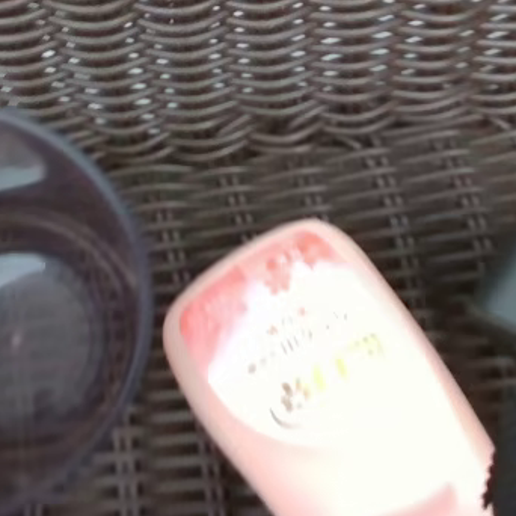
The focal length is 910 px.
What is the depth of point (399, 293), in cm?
24.6
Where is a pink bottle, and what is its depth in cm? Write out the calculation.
Location: (302, 362)
Opposite edges: (253, 484), (433, 350)
Span in the image = sqrt((433 - 253)^2 + (484 - 350)^2) = 224 px
Actual span: about 4.8 cm
Depth = focal length * actual span / span in the image = 910 * 4.8 / 224 = 19.5 cm
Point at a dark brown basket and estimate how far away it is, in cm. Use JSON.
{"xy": [373, 32], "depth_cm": 22.8}
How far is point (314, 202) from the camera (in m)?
0.26
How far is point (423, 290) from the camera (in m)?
0.25
